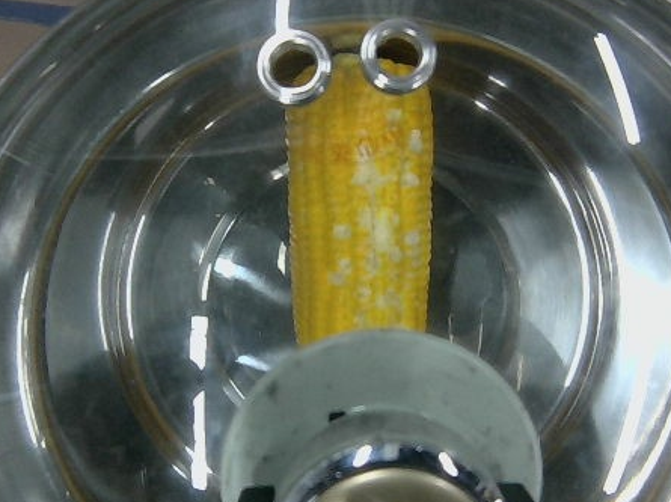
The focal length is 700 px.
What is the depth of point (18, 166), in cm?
18.4
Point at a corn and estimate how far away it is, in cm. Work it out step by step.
Position in the image: (359, 142)
Edge pixels: (288, 199), (430, 199)
Apparent size = 430 - 288 = 142 px
True size ≈ 4.9 cm
Distance = focal length · true size / apparent size = 700 · 4.9 / 142 = 24.2 cm
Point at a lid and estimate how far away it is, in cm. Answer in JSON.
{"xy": [97, 293], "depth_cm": 25.1}
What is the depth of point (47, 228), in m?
0.203
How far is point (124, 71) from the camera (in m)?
0.182
